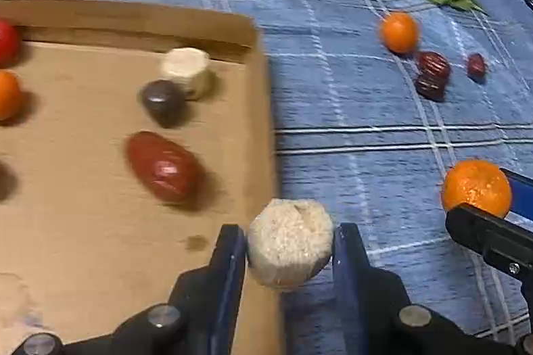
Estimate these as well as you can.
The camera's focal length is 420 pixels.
[request] Would the dark fruit at (163, 100) turn out narrow enough for fingers spreading to 5 cm? (yes/no)
[reply] Yes
[request] Which way must the dark fruit at (163, 100) move to be centred horizontally in the photo, right or left?
[reply] right
